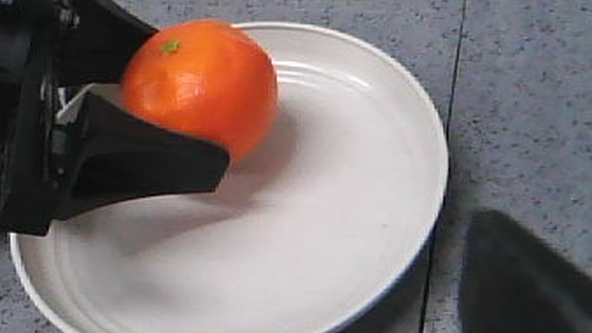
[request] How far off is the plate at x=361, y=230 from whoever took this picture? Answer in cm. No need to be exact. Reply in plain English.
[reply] It's 37 cm away.
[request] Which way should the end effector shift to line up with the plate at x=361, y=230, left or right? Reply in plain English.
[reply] Right, I think.
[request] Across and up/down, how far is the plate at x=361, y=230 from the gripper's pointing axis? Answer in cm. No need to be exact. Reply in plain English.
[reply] It's 6 cm right and 13 cm down.
